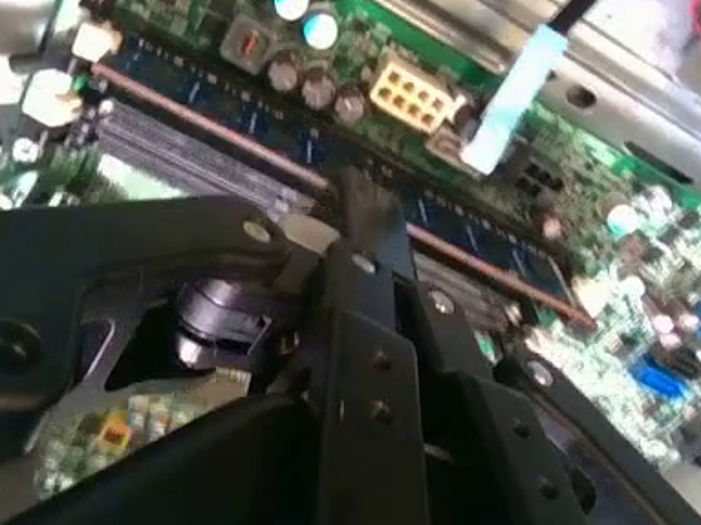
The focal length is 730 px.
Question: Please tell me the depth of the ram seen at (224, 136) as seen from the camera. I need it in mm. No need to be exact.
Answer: 160

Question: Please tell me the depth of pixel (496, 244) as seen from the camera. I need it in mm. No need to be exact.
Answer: 188

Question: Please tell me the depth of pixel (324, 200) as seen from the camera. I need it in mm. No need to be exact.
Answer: 150

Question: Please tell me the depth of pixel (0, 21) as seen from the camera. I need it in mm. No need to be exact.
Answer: 180

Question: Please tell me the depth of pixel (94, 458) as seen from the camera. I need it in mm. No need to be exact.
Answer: 251

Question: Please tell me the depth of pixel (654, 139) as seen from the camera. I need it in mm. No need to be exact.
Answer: 205

